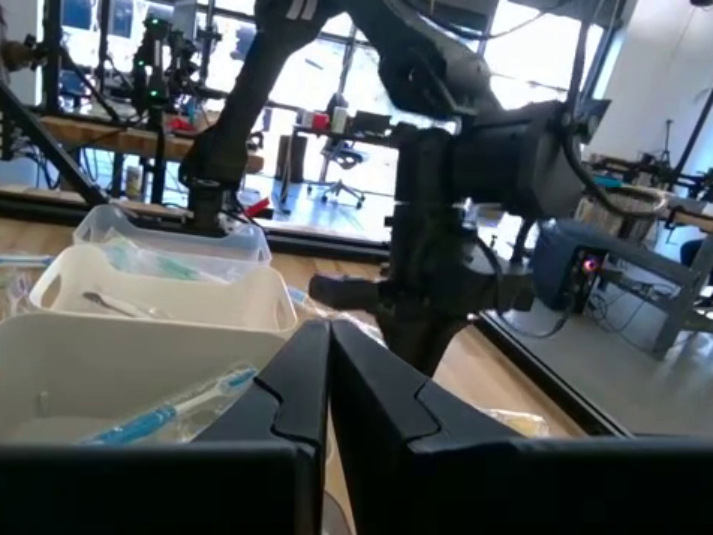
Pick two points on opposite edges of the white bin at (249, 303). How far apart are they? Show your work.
Physical size ≈ 20.1 cm
Edge pixels: (43, 276), (289, 300)
Apparent size = √((289 - 43)² + (300 - 276)²) = 247 px
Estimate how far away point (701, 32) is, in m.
3.53
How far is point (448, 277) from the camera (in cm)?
34.6
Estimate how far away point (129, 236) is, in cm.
58.8
